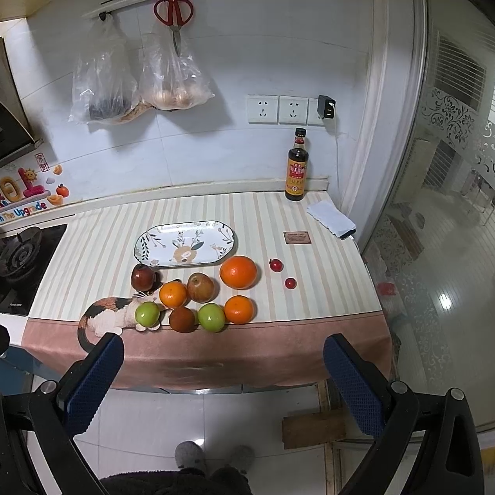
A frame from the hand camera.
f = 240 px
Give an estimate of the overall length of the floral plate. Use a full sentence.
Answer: The longest measurement of the floral plate is around 281 mm.
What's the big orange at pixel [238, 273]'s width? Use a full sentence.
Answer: The big orange at pixel [238, 273] has a width of 85 mm.
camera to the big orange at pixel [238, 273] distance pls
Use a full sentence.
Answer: Along the camera's viewing axis, the big orange at pixel [238, 273] is 544 mm out.
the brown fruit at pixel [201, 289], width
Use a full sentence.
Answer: The breadth of the brown fruit at pixel [201, 289] is about 61 mm.
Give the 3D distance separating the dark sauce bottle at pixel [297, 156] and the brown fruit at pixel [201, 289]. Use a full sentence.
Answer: As the crow flies, the dark sauce bottle at pixel [297, 156] to the brown fruit at pixel [201, 289] is 479 mm.
